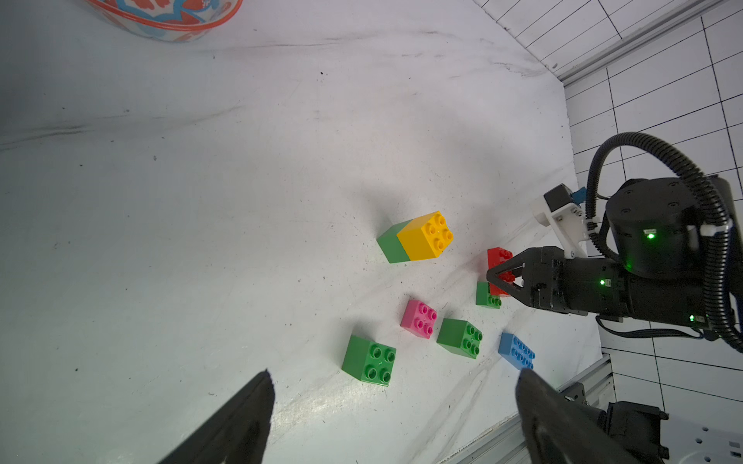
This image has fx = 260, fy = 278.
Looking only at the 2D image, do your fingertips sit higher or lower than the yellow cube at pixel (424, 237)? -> lower
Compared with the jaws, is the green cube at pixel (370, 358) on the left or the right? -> left
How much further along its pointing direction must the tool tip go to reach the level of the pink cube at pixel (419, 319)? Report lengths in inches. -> 6.2 inches
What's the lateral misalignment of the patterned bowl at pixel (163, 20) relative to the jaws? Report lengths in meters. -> left by 0.169 meters
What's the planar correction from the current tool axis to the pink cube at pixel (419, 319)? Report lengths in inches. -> right by 1.6 inches / down by 5.0 inches
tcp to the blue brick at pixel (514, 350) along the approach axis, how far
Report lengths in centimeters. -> 21.2 centimeters
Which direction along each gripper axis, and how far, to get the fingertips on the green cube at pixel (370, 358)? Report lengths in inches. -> left by 0.5 inches / down by 4.3 inches / forward by 3.8 inches
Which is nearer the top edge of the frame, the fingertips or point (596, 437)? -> the fingertips
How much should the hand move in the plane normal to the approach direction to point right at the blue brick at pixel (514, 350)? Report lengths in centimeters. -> right by 19.5 centimeters / down by 23.5 centimeters
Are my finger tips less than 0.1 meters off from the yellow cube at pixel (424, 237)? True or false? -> false
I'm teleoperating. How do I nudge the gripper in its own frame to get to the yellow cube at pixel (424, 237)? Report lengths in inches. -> right by 1.5 inches / down by 0.9 inches / forward by 5.9 inches
